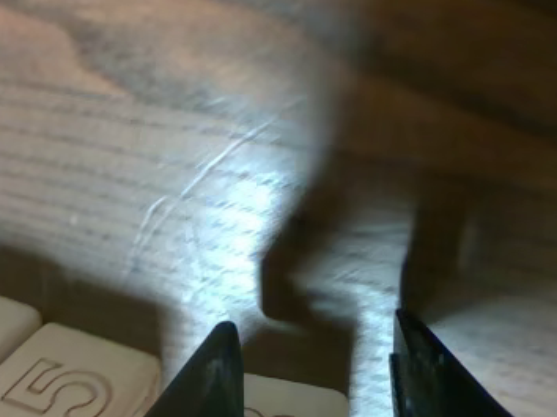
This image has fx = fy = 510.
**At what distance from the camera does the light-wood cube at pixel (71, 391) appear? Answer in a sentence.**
The camera is 4.1in from the light-wood cube at pixel (71, 391).

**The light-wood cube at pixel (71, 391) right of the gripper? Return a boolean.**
false

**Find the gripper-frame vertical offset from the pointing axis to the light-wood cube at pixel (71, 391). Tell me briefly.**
Target offset 0.5in down.

